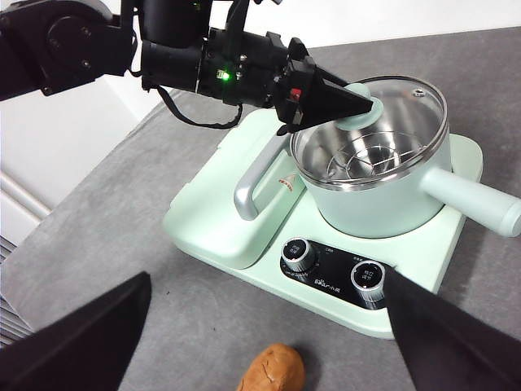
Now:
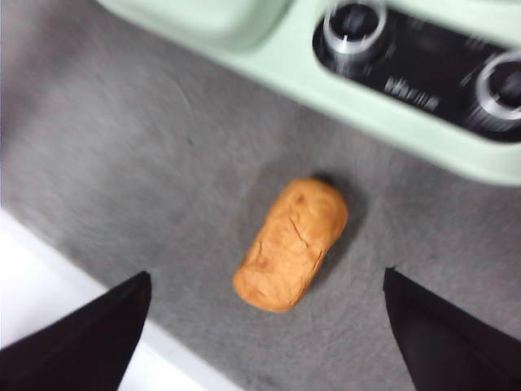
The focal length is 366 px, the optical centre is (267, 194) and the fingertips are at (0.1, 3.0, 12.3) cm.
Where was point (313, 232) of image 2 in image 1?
[275, 372]
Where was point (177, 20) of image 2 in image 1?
[214, 252]
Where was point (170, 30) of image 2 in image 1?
[211, 258]
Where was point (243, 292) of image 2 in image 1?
out of view
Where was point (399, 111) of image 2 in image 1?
[322, 295]
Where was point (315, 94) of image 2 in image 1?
[281, 288]
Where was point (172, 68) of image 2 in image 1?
[211, 283]
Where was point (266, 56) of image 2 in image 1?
[258, 270]
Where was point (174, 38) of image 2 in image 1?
[213, 264]
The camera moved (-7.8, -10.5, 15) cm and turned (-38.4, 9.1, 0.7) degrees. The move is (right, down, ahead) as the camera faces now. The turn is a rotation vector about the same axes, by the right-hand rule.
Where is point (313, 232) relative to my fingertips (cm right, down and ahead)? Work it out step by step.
Same point in image 1: (275, 372)
Lens distortion: small
With the camera's turn undone = (275, 372) rotated by (38.4, -9.1, -0.7) degrees = (217, 113)
Disparity in y = 113 - 232 = -119 px
Pixels from centre = 113 - 194 = -81 px
Depth = (focal length * move down - pixels from centre * move ahead) / disparity = (366 * (-10.5) - (-81) * 15) / (-119) = (-3843 - (-1215)) / (-119) = -2628 / (-119) = 22.1 cm
Right of the camera = (x - centre x) * depth / focal length = (313 - 267) * 22.1 / 366 = 2.8 cm
Down from the camera = (y - centre y) * depth / focal length = (232 - 194) * 22.1 / 366 = 2.3 cm
Offset = (right, down, depth) - fingertips = (2.8, 2.3, 22.1) - (0.1, 3.0, 12.3) = (2.7, -0.7, 9.8) cm
Would closing now pinch that exact spot? no
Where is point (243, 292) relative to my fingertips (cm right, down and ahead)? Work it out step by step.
Same point in image 1: out of view, so can't triangulate
Depth by eye: about 23.4 cm
Right of the camera = (x - centre x) * depth / focal length = (243 - 267) * 23.4 / 366 = -1.5 cm
Down from the camera = (y - centre y) * depth / focal length = (292 - 194) * 23.4 / 366 = 6.3 cm
Offset = (right, down, depth) - fingertips = (-1.5, 6.3, 23.4) - (0.1, 3.0, 12.3) = (-1.6, 3.3, 11.1) cm
Would closing now pinch that exact spot? no
